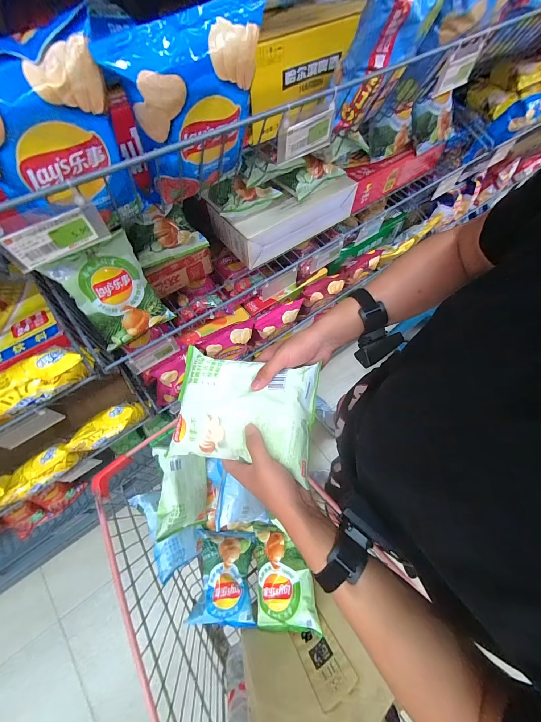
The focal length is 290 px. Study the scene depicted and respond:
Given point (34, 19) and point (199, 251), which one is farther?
point (199, 251)

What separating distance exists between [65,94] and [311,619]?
0.892 m

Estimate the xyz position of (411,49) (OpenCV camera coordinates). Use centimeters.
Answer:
(20.5, -45.1, 41.7)

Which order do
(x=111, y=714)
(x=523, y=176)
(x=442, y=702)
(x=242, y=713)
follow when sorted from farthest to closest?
1. (x=523, y=176)
2. (x=111, y=714)
3. (x=242, y=713)
4. (x=442, y=702)

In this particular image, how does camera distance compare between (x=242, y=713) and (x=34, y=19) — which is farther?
(x=242, y=713)

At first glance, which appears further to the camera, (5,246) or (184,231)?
(184,231)

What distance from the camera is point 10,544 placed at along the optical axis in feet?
3.194

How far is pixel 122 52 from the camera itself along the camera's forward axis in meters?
0.251

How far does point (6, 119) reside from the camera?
0.234 metres

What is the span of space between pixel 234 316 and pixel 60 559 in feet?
3.806

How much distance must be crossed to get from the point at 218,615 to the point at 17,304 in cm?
79.0

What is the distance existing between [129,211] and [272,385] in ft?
0.970

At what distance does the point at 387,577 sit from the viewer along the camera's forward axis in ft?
0.990

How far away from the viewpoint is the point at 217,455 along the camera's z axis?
39.6 centimetres

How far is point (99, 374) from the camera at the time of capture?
0.525 m

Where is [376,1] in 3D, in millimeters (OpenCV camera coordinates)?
(132, -444, 356)

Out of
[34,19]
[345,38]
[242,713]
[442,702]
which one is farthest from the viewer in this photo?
[242,713]

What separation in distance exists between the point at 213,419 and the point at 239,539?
0.513 m

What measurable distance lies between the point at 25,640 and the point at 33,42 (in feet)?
5.217

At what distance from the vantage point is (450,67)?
468 millimetres

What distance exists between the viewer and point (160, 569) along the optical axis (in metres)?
0.640

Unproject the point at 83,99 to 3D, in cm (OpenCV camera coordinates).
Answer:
(-16.4, -22.9, 25.2)

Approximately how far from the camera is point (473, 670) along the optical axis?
0.794 ft
